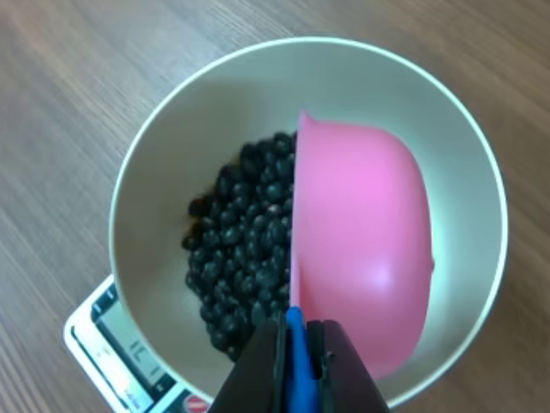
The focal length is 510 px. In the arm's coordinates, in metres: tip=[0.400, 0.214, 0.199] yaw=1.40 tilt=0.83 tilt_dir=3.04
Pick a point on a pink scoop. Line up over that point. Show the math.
Pink scoop: at (361, 274)
Going straight down, the gripper lands at: (329, 363)
Error right in the image ≈ 0.012 m
Error up in the image ≈ 0.016 m
Image right, in the arm's axes = (cos(yaw), sin(yaw)) = (cos(1.40), sin(1.40)) = (0.170, 0.985)
Image up, in the arm's axes = (-sin(yaw), cos(yaw)) = (-0.985, 0.170)
Move = error right × image right + error up × image up = 0.012 × (0.170, 0.985) + 0.016 × (-0.985, 0.170) = (-0.014, 0.015) m
Target = tip + move = (0.400, 0.214) + (-0.014, 0.015) = (0.386, 0.229) m
Distance to move = √((-0.014)² + 0.015²) = 0.021 m
Already lined up (within 0.02 m)? 0.021 ≥ 0.02, so no
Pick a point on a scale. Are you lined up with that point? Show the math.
Scale: at (154, 402)
Going straight down, the gripper lands at: (329, 363)
Error right in the image ≈ -0.095 m
Error up in the image ≈ -0.020 m
Image right, in the arm's axes = (cos(yaw), sin(yaw)) = (cos(1.40), sin(1.40)) = (0.170, 0.985)
Image up, in the arm's axes = (-sin(yaw), cos(yaw)) = (-0.985, 0.170)
Move = error right × image right + error up × image up = -0.095 × (0.170, 0.985) + (-0.020) × (-0.985, 0.170) = (0.004, -0.097) m
Target = tip + move = (0.400, 0.214) + (0.004, -0.097) = (0.404, 0.117) m
Distance to move = √(0.004² + (-0.097)²) = 0.097 m
Lined up (within 0.02 m)? 0.097 ≥ 0.02, so no
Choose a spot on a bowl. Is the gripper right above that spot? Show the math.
Bowl: at (332, 78)
Going straight down, the gripper lands at: (329, 363)
Error right in the image ≈ 0.006 m
Error up in the image ≈ 0.135 m
Image right, in the arm's axes = (cos(yaw), sin(yaw)) = (cos(1.40), sin(1.40)) = (0.170, 0.985)
Image up, in the arm's axes = (-sin(yaw), cos(yaw)) = (-0.985, 0.170)
Move = error right × image right + error up × image up = 0.006 × (0.170, 0.985) + 0.135 × (-0.985, 0.170) = (-0.132, 0.029) m
Target = tip + move = (0.400, 0.214) + (-0.132, 0.029) = (0.268, 0.243) m
Distance to move = √((-0.132)² + 0.029²) = 0.135 m
Lined up (within 0.02 m)? 0.135 ≥ 0.02, so no
